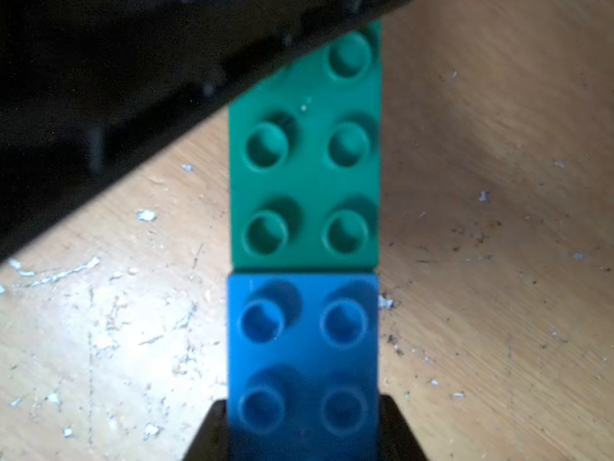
Prompt: Give me the range from the camera to the surface at <93, 417>. I need it in cm. Number only.
Response: 16.3

Prompt: the depth at the surface at <122, 305>, in cm? Number only.
Response: 15.7

Prompt: Estimate how far from the lens the surface at <64, 333> is. I need it in cm. Number only.
Response: 15.7

Prompt: Give an estimate of the distance between the surface at <93, 417> and the surface at <64, 333>. I need it in cm. Number only.
Response: 3.6

Prompt: Checking: how far is the surface at <359, 156> from my camera right now, in cm? Number only.
Response: 7.4

Prompt: How far from the camera would you say the surface at <441, 127> is, in cm? Number only.
Response: 15.4

Prompt: In three-dimensional space, how far apart are the surface at <122, 305> and the surface at <440, 336>, in cm? Number only.
Response: 13.2

Prompt: How far off is the surface at <441, 127> from the surface at <513, 317>, in cm? Number only.
Response: 7.9

